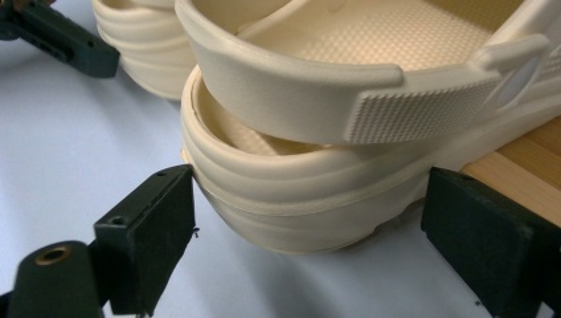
the spot at pixel [74, 12] distance to camera ... 0.272 meters
the spot at pixel [451, 105] depth value ... 0.061 meters
range to the spot at pixel [115, 90] ... 0.207 meters
